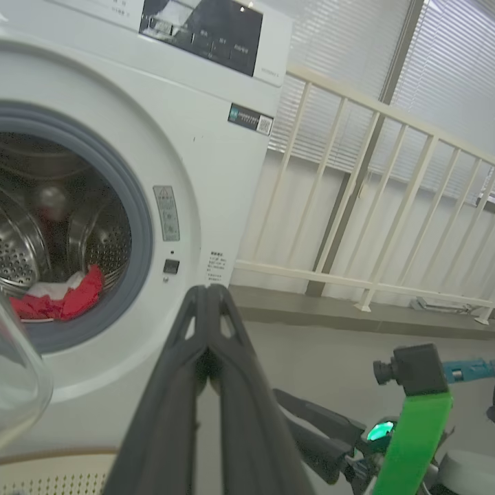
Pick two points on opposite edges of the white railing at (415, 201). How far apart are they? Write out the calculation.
Real size ≈ 83.2 cm
Edge pixels: (386, 292), (440, 129)
Apparent size = √((440 − 386)² + (292 − 129)²) = 172 px
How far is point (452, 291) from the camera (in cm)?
195.3
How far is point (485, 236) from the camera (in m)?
1.868
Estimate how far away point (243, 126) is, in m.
0.455
